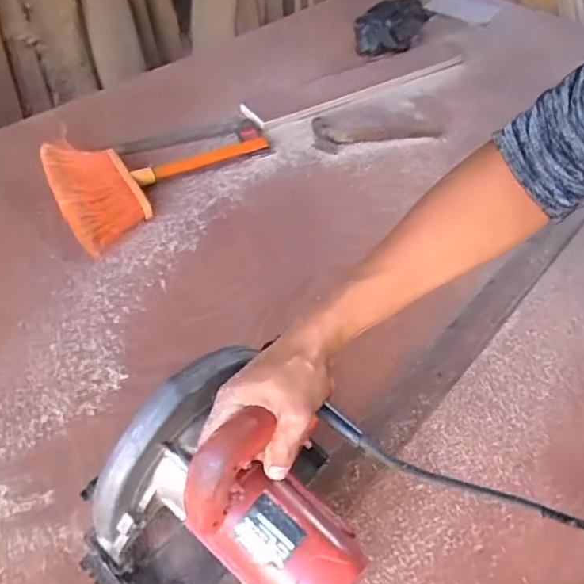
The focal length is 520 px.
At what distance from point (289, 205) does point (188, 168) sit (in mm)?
201

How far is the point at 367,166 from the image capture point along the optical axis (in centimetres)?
97.3

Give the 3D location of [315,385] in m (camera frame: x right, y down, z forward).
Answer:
(0.019, 0.075, 0.422)

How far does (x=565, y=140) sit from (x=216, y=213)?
23.92 inches

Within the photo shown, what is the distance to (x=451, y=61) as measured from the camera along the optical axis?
122.7cm

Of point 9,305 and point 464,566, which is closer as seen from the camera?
point 464,566

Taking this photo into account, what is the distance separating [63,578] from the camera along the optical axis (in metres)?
0.508

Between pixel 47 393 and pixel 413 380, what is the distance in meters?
0.452

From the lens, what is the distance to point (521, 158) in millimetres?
407

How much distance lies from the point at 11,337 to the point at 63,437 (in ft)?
0.603

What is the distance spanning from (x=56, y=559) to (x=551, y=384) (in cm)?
60.4

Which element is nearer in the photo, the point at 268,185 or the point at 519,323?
the point at 519,323

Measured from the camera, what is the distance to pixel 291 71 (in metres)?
1.207

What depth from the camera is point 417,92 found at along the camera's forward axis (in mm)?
1136

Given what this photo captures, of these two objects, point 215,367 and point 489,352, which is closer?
point 215,367

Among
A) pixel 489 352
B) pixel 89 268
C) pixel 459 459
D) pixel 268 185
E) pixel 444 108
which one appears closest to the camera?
pixel 459 459

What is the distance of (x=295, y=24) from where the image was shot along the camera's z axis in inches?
54.94

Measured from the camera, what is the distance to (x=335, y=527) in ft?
1.436

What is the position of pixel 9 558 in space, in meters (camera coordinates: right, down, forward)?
(-0.277, 0.261, 0.518)

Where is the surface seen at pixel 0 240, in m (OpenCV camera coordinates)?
(-0.458, -0.081, 0.822)

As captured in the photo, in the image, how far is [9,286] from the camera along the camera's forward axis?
2.477ft

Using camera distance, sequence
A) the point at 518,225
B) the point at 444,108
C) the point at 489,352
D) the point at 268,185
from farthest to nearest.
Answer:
the point at 444,108 → the point at 268,185 → the point at 489,352 → the point at 518,225

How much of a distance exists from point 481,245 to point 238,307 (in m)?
0.404
